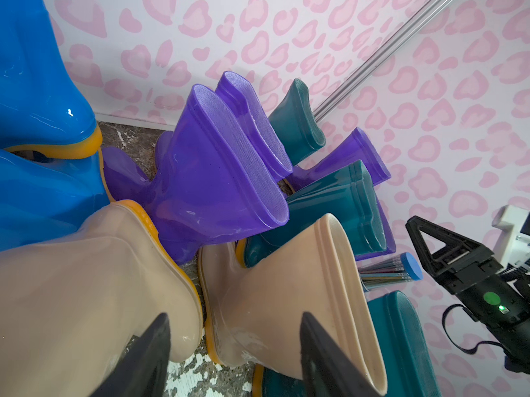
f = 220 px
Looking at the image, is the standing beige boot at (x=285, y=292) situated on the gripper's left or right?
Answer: right
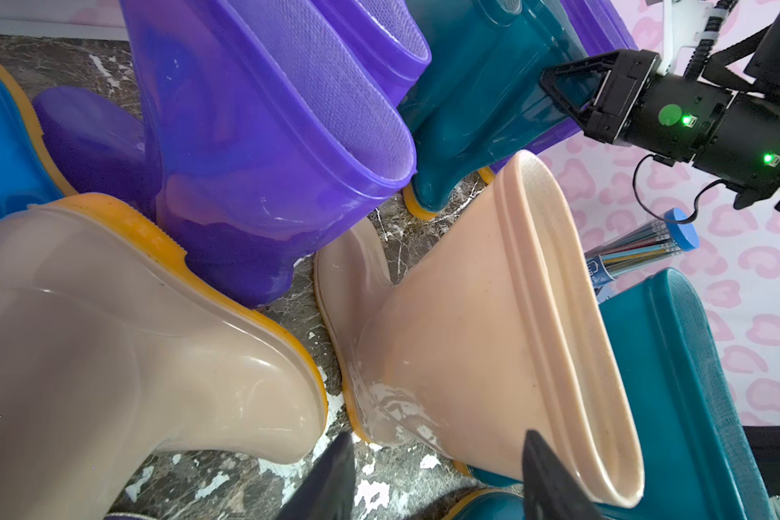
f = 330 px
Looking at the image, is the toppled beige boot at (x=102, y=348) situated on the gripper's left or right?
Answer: left
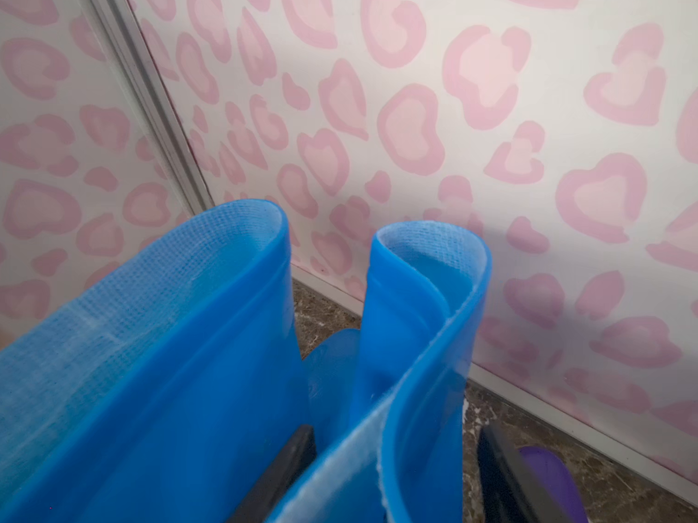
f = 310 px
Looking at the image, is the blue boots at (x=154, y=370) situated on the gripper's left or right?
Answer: left
